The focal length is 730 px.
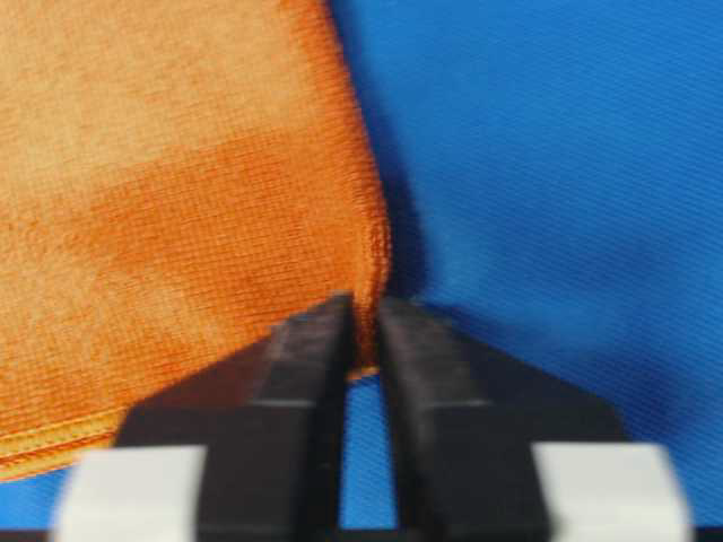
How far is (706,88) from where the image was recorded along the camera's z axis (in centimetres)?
15.1

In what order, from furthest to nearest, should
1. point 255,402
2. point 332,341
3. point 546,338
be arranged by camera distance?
point 546,338 > point 332,341 > point 255,402

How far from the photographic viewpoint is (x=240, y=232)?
0.157 metres

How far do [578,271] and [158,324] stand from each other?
0.291 feet

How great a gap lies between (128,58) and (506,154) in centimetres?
8.8

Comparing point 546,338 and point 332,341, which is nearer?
point 332,341

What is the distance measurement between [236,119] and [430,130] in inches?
1.69

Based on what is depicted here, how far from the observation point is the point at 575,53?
157 mm

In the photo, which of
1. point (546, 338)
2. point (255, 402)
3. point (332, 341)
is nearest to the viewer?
point (255, 402)

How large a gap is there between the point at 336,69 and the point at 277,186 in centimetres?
2.9

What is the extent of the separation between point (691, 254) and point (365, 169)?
6.9 cm

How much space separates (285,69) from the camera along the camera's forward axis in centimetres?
16.3

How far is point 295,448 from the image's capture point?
0.079 m

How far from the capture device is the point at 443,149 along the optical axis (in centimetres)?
16.0

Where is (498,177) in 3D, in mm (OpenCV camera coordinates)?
(30, -22, 157)

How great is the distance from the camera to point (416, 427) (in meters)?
0.094

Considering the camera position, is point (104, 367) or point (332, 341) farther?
point (104, 367)

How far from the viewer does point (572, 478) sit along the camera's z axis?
77 mm

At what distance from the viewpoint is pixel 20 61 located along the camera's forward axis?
173 mm

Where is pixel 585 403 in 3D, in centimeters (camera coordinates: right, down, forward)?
(2.7, 1.4, 8.7)

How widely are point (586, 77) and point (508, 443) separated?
104mm

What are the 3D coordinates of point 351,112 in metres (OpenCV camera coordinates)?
(-0.001, -0.037, 0.160)
